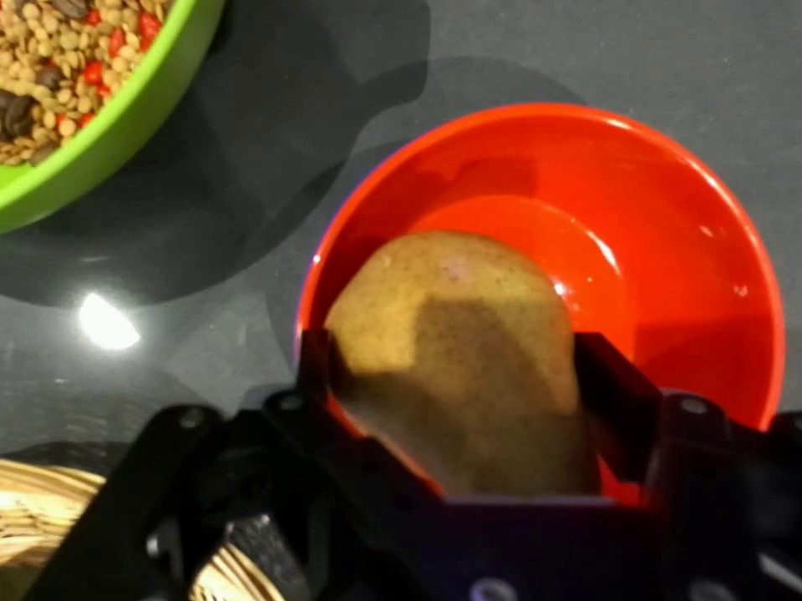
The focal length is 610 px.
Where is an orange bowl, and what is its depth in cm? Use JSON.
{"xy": [555, 178], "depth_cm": 20.0}
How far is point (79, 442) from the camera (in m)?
0.22
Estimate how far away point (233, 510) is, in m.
0.12
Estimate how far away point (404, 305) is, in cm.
15.0
